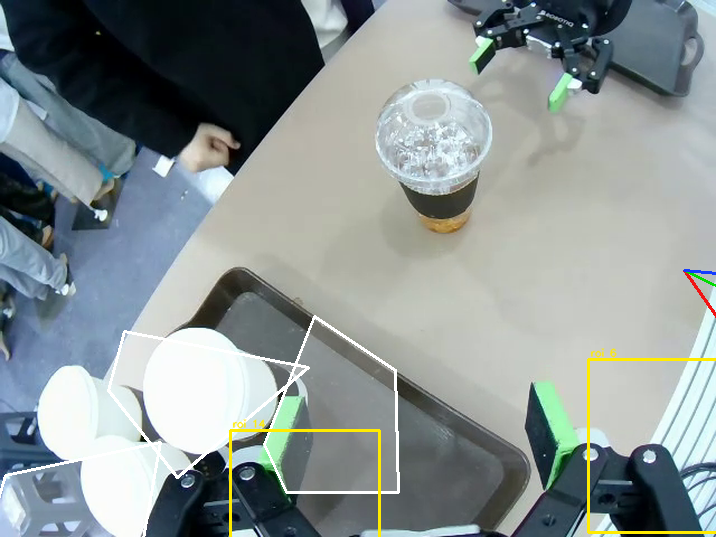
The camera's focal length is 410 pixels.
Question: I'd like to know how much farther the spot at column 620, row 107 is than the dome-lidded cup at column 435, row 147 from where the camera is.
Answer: 0.134 m

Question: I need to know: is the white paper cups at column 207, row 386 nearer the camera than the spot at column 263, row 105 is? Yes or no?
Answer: Yes

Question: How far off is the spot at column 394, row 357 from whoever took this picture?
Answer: 0.403 m

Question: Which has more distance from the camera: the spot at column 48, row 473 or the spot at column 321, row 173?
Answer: The spot at column 48, row 473

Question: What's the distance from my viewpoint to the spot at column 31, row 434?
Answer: 1.483 m

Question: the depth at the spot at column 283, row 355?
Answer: 0.430 m

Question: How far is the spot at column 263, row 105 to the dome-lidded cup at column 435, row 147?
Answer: 0.388 m

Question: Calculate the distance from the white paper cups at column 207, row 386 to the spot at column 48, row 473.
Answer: 1.940 m

